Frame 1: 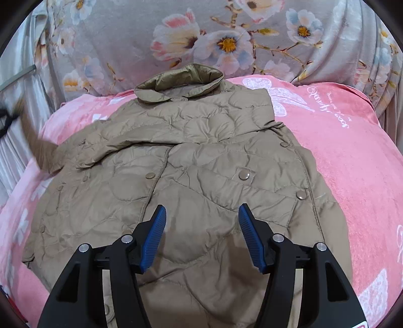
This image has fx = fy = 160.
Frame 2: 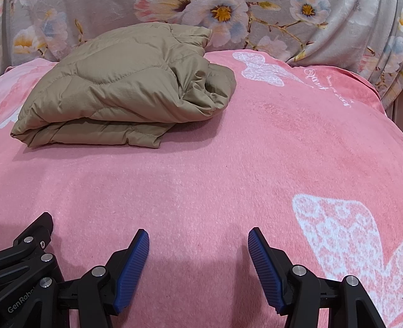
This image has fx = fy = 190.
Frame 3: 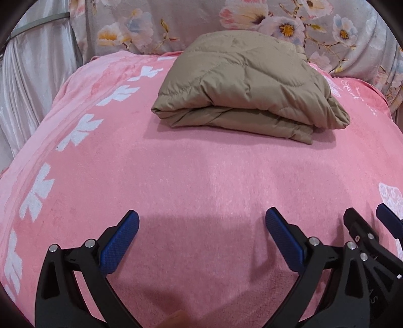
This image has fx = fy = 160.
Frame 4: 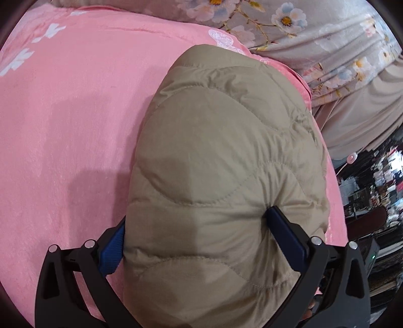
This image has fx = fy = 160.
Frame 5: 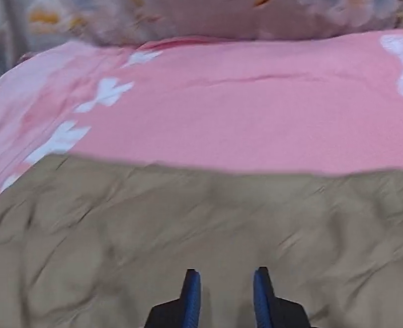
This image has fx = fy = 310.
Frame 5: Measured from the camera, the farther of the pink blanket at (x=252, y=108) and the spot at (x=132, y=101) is the spot at (x=132, y=101).
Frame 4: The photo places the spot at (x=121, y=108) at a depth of 174 mm.
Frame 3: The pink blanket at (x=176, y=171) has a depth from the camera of 162 mm.
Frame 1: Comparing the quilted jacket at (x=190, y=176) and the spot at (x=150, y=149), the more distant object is the spot at (x=150, y=149).
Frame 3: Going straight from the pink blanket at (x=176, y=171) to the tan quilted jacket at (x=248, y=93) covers 112 mm.
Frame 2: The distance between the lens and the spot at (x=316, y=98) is 376 mm.
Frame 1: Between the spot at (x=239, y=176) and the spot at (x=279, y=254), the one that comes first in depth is the spot at (x=279, y=254).
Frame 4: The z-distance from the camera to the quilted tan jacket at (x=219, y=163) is 94 mm.
